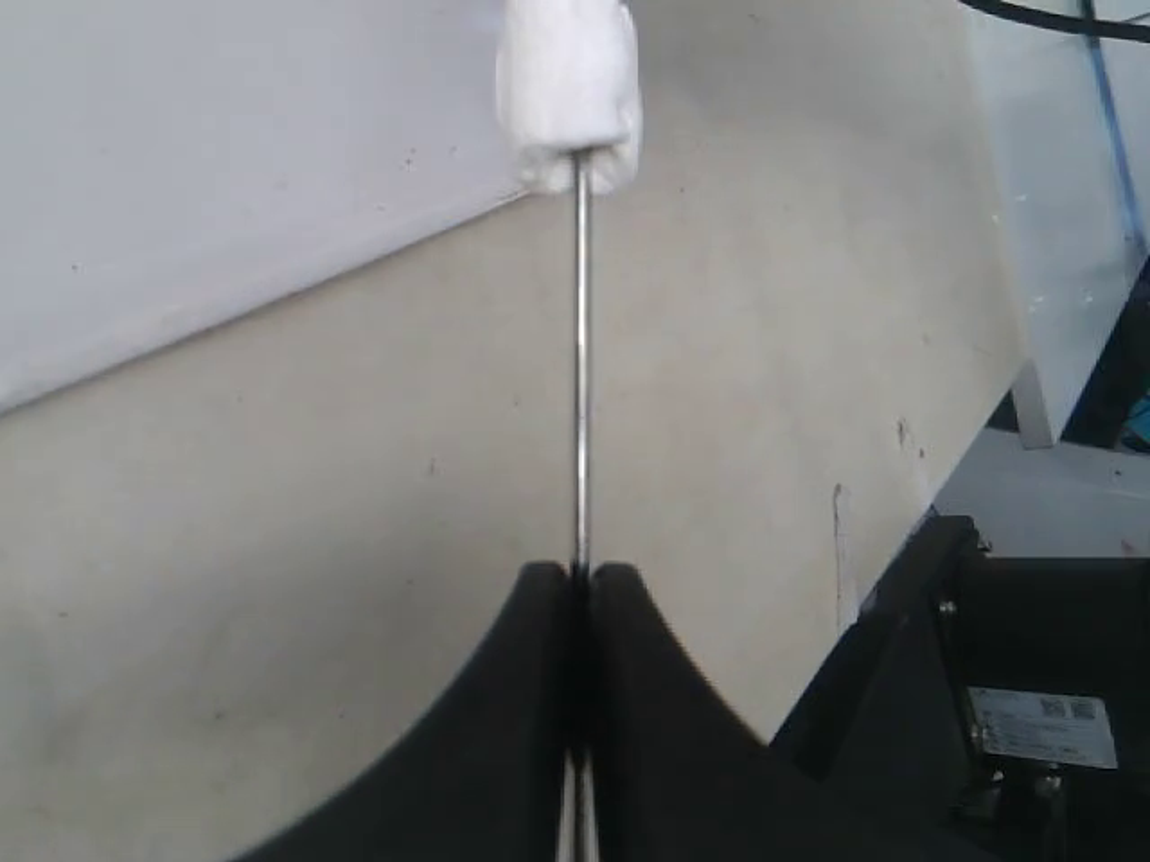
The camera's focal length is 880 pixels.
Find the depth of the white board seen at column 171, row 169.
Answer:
7.5 inches
